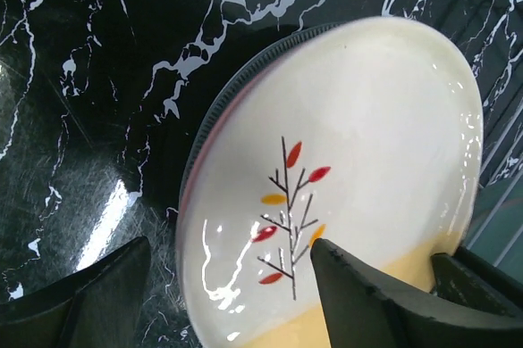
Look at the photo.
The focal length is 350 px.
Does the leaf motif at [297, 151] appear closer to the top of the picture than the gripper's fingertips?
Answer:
Yes.
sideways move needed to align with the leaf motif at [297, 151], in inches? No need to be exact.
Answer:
1 in to the right, roughly.
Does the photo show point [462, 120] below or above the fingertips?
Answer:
Point [462, 120] appears above the fingertips in the photo.
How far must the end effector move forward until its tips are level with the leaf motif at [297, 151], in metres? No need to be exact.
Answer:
It's 0.04 m.
